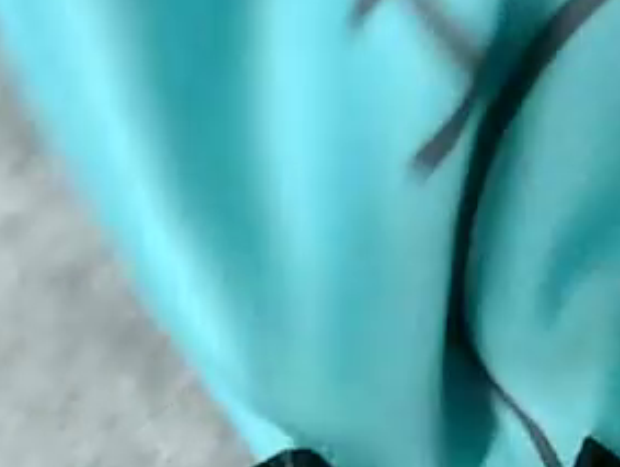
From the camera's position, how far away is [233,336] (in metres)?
0.125

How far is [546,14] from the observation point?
0.346ft

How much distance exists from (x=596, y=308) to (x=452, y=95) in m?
0.032

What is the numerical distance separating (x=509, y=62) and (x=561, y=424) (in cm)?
4.6

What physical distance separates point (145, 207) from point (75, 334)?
1.11 inches

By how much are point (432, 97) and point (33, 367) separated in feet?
0.226

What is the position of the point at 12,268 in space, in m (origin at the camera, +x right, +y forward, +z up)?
(-0.039, 0.132, -0.005)

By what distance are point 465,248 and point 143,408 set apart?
0.053 meters

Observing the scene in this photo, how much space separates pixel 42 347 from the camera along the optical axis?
13.8 cm

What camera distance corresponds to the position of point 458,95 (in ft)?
0.354

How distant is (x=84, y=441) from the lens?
146mm

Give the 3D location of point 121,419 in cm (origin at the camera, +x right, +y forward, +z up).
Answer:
(-2.7, 14.3, -2.7)

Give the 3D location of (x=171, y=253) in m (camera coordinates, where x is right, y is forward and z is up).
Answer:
(-0.016, 0.120, -0.002)

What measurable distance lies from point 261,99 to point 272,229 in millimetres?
15

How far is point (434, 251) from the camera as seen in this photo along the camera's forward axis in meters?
0.115

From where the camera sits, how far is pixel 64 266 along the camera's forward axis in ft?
0.430

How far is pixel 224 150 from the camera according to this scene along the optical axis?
116mm

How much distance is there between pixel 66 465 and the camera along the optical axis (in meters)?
0.149
